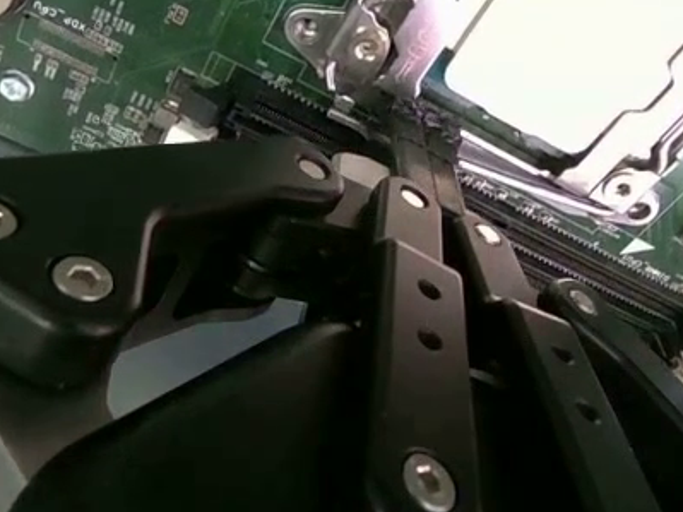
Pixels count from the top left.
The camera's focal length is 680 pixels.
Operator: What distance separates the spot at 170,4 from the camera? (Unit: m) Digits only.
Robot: 0.141
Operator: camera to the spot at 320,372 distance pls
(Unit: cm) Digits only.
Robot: 8.1
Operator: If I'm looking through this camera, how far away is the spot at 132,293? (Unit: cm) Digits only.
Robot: 7.3
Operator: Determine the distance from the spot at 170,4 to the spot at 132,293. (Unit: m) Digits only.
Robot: 0.090
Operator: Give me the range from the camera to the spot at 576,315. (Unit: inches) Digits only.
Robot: 4.4
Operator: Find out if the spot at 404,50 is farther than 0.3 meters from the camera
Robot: no
